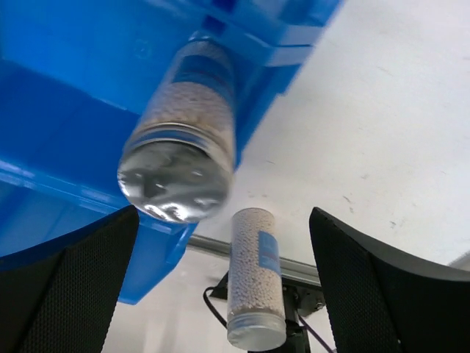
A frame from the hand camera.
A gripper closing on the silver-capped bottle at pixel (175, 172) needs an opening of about 5.3 cm.
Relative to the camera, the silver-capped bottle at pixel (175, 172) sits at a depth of 13.8 cm.
